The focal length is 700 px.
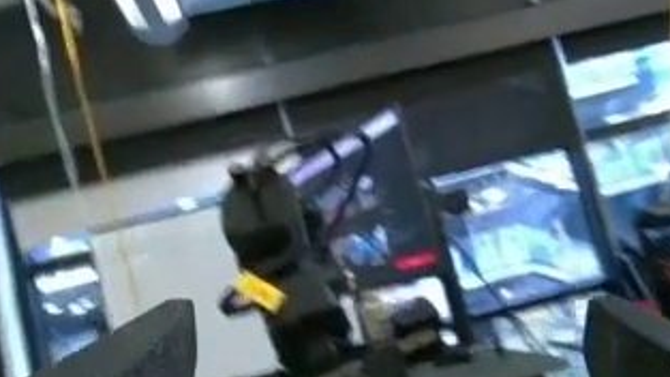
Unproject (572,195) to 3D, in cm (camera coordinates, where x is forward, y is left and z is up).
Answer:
(367.4, -125.5, -4.0)

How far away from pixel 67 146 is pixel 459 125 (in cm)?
206.7

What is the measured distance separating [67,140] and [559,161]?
2598mm

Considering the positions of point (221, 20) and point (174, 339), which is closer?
point (174, 339)

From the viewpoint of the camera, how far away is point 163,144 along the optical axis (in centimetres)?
365.8

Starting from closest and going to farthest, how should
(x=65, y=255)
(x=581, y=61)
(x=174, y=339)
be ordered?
(x=174, y=339)
(x=65, y=255)
(x=581, y=61)

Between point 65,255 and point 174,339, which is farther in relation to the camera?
point 65,255

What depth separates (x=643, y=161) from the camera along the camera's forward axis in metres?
3.743

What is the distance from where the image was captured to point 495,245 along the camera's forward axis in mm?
3632

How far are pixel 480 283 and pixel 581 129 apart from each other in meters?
0.993

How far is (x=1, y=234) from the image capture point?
11.770 feet

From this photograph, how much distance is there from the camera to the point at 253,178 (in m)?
0.536

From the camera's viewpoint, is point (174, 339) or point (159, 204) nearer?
point (174, 339)

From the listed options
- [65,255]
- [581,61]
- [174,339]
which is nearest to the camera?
[174,339]

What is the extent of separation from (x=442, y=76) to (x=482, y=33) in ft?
1.053

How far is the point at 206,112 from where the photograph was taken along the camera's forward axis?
3648mm

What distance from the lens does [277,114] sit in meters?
3.698

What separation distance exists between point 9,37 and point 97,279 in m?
1.399

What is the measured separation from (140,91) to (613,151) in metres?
2.554

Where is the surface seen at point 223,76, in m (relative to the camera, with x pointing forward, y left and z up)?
(3.717, 0.593, 0.597)

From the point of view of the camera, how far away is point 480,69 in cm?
377.1

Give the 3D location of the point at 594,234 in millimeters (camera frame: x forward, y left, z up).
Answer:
(3643, -1359, -242)

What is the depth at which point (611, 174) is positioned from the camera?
372.8cm
